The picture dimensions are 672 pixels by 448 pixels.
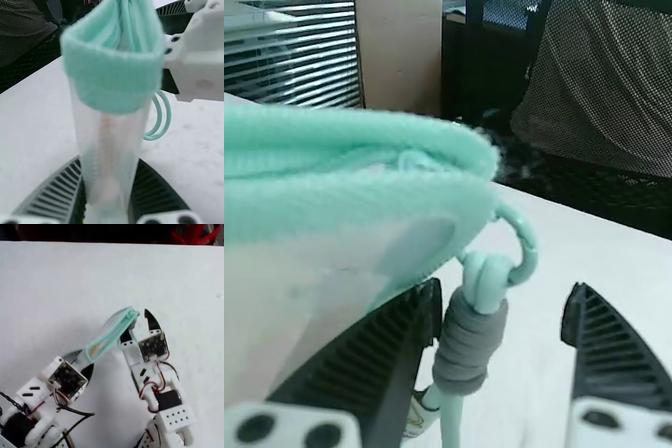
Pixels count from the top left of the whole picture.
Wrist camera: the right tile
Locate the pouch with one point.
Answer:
(298, 186)

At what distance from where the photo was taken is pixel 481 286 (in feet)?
0.415

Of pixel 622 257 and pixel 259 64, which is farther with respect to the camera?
pixel 259 64

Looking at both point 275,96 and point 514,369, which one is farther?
point 275,96

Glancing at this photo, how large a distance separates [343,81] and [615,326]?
1.073m

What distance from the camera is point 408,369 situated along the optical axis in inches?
4.26

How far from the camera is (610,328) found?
10.2cm

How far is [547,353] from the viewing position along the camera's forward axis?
0.301 metres

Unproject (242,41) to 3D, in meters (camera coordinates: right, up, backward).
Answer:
(-0.386, 0.343, -0.795)

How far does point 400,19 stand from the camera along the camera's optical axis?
1.082m

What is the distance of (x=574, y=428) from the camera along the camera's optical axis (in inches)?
2.82

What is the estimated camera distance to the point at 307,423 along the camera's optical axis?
76mm

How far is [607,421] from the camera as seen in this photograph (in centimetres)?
7.3

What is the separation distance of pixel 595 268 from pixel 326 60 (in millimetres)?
846

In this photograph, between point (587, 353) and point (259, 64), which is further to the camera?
point (259, 64)

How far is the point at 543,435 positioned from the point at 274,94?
0.874 metres

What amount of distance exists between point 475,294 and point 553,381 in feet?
0.617

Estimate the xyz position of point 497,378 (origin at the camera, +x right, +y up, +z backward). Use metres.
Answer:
(0.032, -0.100, -0.277)
